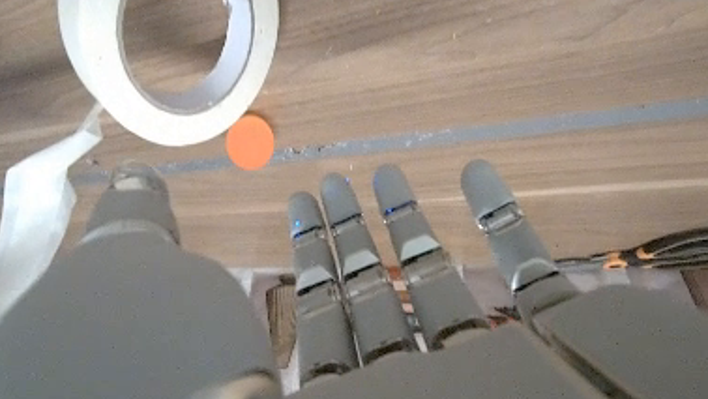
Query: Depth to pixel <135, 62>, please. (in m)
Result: Close to 0.324 metres.
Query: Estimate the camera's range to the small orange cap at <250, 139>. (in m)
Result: The camera is 0.354 metres from the small orange cap at <250, 139>.
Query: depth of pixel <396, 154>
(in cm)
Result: 39.7 centimetres or so.
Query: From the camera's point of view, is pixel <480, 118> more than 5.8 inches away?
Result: Yep.
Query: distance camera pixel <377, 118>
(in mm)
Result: Close to 360 millimetres.
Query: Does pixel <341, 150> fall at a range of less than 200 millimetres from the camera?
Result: Nope.
